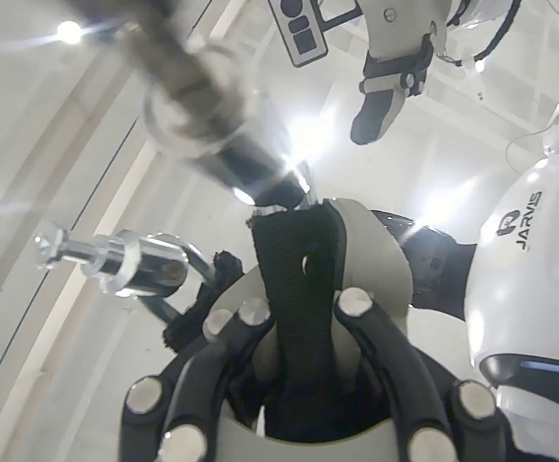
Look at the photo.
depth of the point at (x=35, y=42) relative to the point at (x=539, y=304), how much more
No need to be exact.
Roughly 2.9 m.

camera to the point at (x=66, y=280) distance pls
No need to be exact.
Roughly 3.3 m.

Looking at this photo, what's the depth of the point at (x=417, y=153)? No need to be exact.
Roughly 3.8 m.

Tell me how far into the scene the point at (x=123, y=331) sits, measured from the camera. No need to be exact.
Roughly 3.5 m.

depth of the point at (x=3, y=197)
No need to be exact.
Roughly 3.3 m.

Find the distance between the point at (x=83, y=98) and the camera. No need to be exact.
Roughly 3.3 m.

